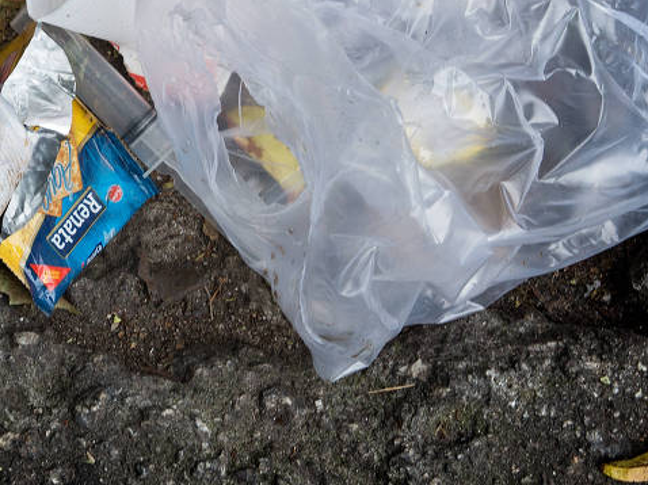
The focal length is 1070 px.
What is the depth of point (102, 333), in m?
0.398
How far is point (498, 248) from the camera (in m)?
0.359
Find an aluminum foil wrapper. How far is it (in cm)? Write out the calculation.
Pixel: (41, 117)
Opposite edges: (22, 225), (49, 38)
Size in pixels = √((49 − 22)² + (225 − 38)²) = 189 px
Actual size ≈ 6.9 cm
Depth = focal length × actual size / size in pixels = 1070 × 6.9 / 189 = 39.1 cm
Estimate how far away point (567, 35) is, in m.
0.356
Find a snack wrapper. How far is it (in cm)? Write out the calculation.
Pixel: (77, 210)
Opposite edges: (34, 300), (115, 137)
Size in pixels = √((115 − 34)² + (300 − 137)²) = 182 px
Actual size ≈ 6.6 cm
Depth = focal length × actual size / size in pixels = 1070 × 6.6 / 182 = 38.8 cm
